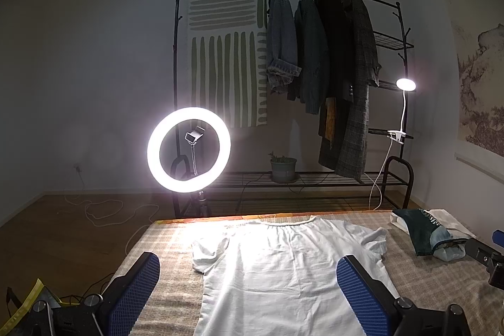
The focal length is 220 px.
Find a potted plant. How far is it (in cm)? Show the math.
Location: (283, 166)
Edge pixels: (282, 156), (282, 182)
Size in pixels = 182 - 156 = 26 px
Real size ≈ 15.3 cm
Distance from the camera = focal length × real size / size in pixels = 220 × 15.3 / 26 = 129.5 cm
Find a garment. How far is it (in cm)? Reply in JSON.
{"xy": [283, 68], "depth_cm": 79.5}
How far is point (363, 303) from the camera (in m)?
0.078
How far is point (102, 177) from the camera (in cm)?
171.7
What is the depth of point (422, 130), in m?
1.274
